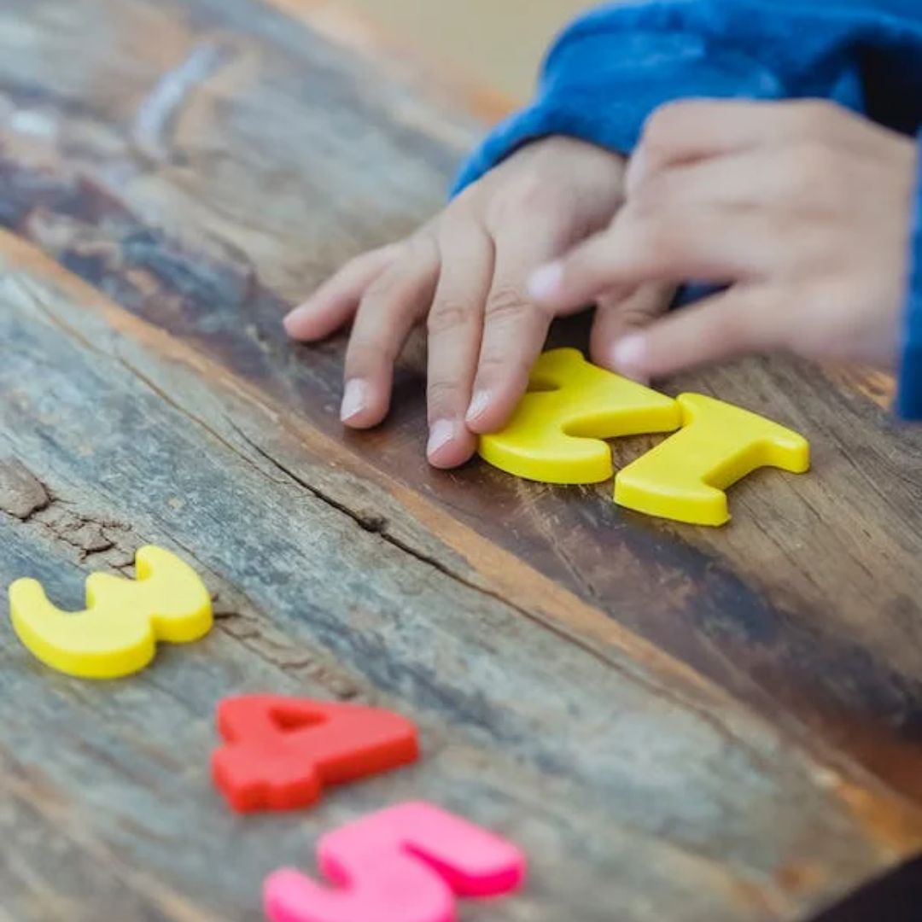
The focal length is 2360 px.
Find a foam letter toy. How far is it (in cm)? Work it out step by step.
Location: (301, 749)
Endpoints: (213, 760), (416, 736)
Size in pixels = sqrt((416 - 213)**2 + (760 - 736)**2) = 204 px
True size ~ 3.5 cm
Depth = focal length * true size / size in pixels = 2360 * 3.5 / 204 = 40.5 cm
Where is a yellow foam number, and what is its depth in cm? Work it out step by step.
Location: (114, 617)
Endpoints: (20, 638), (208, 597)
Size in pixels = sqrt((208 - 20)**2 + (638 - 597)**2) = 192 px
True size ~ 3.5 cm
Depth = focal length * true size / size in pixels = 2360 * 3.5 / 192 = 43.0 cm
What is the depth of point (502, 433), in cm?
49.2
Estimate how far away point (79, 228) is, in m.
0.580
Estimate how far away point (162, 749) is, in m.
0.408
